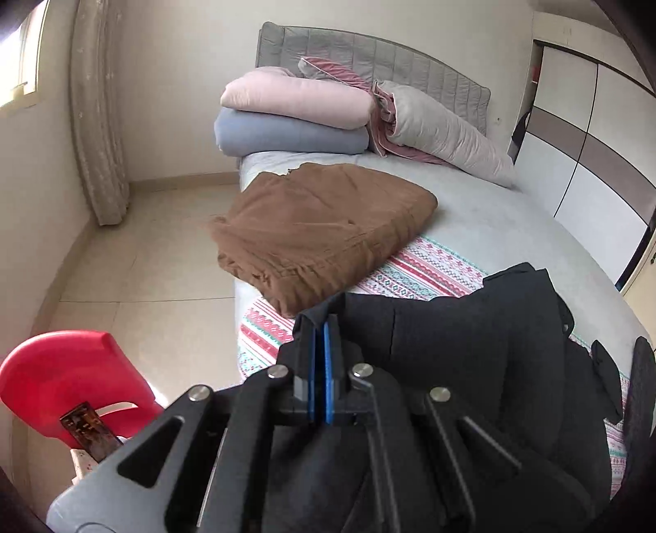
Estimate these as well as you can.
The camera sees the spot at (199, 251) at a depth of 102.0 cm.
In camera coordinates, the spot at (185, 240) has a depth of 105.9 cm.
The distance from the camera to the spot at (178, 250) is 100.4 cm.
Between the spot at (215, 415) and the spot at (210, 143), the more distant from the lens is the spot at (210, 143).
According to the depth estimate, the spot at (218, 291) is 87.0 cm from the camera.
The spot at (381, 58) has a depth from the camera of 104.3 cm.
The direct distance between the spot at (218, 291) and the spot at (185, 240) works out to 37.9 cm.
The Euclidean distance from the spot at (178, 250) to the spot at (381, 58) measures 144.6 cm.
